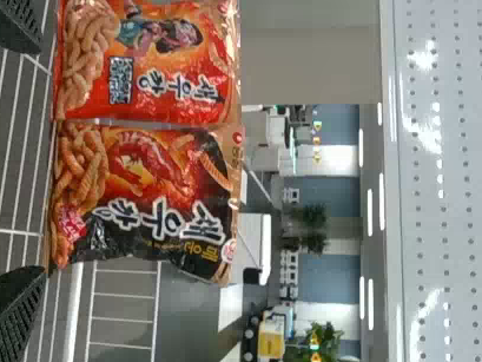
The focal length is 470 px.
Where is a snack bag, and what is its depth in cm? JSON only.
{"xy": [136, 59], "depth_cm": 50.5}
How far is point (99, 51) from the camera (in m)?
0.480
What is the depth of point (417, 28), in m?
0.526
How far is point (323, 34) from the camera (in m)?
1.674
